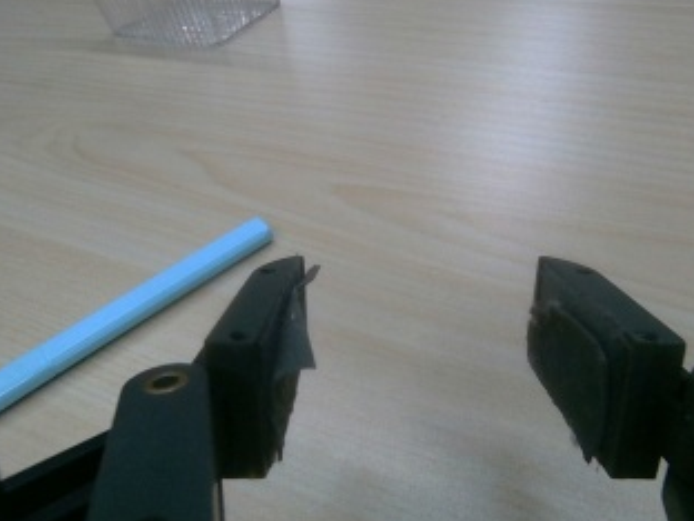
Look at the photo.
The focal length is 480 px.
[request] how much deeper in the frame is point [152, 326] than point [445, 477]
Give it in inches. Just the number.
[reply] 1.8
[request] What's the z-distance of point [272, 36] from the camera? Give it in inches. Just the number.
[reply] 12.6
[request] 6.1 in — is point [463, 94] closer than that to the camera? Answer yes or no.
[reply] No
